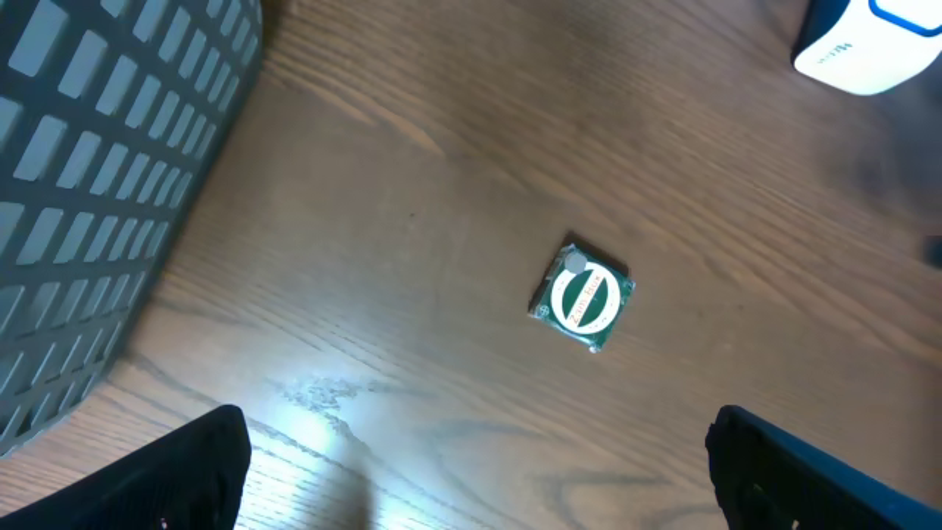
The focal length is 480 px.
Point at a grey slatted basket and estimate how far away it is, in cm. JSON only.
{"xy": [128, 72], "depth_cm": 21.0}
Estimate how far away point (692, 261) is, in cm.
41.4
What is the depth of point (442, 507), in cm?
38.7
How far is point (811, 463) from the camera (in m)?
0.069
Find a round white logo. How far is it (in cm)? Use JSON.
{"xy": [570, 318], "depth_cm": 37.6}
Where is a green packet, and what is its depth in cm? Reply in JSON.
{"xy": [583, 293], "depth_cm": 37.7}
